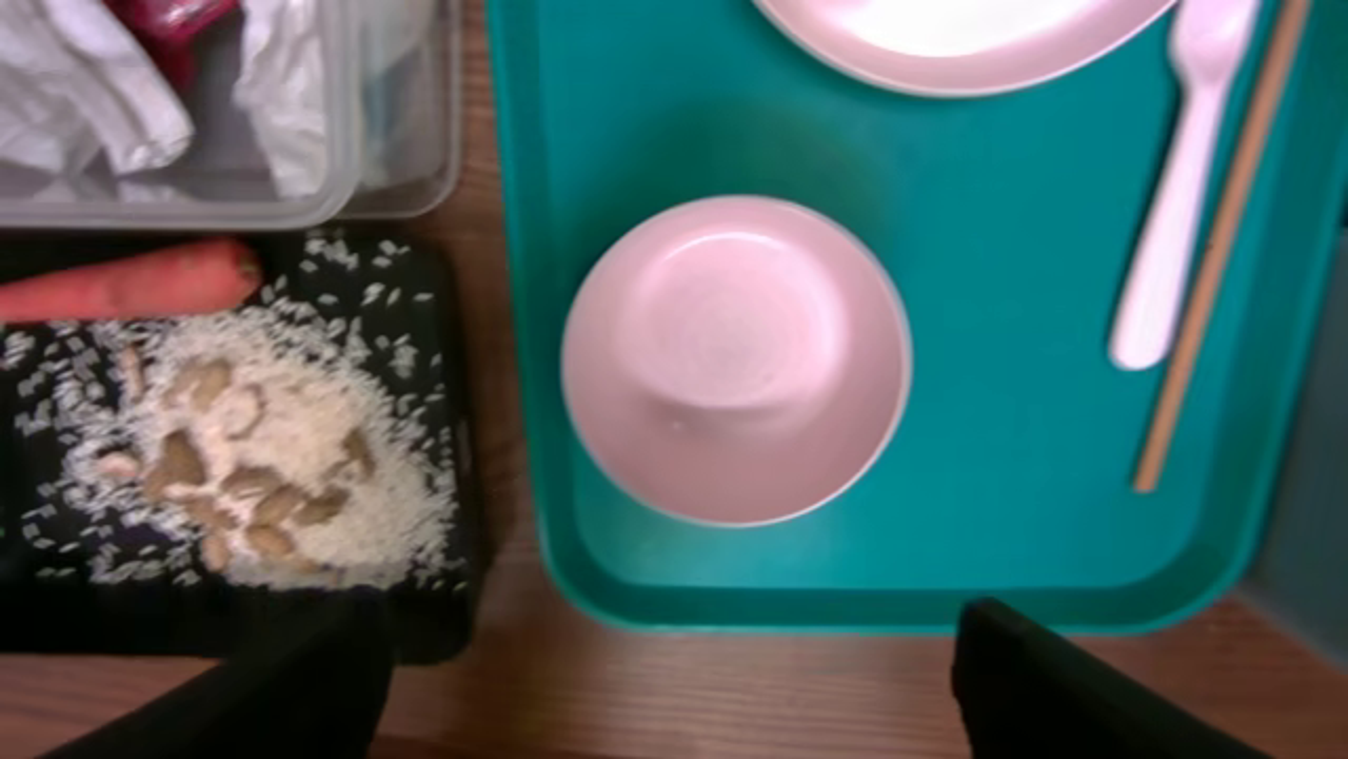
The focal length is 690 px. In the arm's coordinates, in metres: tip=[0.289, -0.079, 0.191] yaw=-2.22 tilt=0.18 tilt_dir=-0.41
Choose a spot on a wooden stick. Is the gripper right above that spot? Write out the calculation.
Wooden stick: pixel (1279, 55)
Where the gripper would land: (694, 331)
Error right in the image: about 0.201 m
Error up in the image: about 0.105 m
Image right, in the arm's axes = (cos(yaw), sin(yaw)) = (cos(-2.22), sin(-2.22)) = (-0.605, -0.797)
Image up, in the arm's axes = (-sin(yaw), cos(yaw)) = (0.797, -0.605)
Move = error right * image right + error up * image up = 0.201 * (-0.605, -0.797) + 0.105 * (0.797, -0.605) = (-0.038, -0.224) m
Target = tip + move = (0.289, -0.079) + (-0.038, -0.224) = (0.251, -0.303) m
Length of the move = sqrt((-0.038)^2 + (-0.224)^2) = 0.227 m
Lined up (within 0.02 m)? 0.227 >= 0.02, so no
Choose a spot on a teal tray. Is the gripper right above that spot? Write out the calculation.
Teal tray: pixel (666, 106)
Where the gripper would land: (694, 331)
Error right in the image: about -0.012 m
Error up in the image: about 0.086 m
Image right, in the arm's axes = (cos(yaw), sin(yaw)) = (cos(-2.22), sin(-2.22)) = (-0.605, -0.797)
Image up, in the arm's axes = (-sin(yaw), cos(yaw)) = (0.797, -0.605)
Move = error right * image right + error up * image up = -0.012 * (-0.605, -0.797) + 0.086 * (0.797, -0.605) = (0.076, -0.042) m
Target = tip + move = (0.289, -0.079) + (0.076, -0.042) = (0.365, -0.121) m
Length of the move = sqrt(0.076^2 + (-0.042)^2) = 0.087 m
Lined up (within 0.02 m)? 0.087 >= 0.02, so no
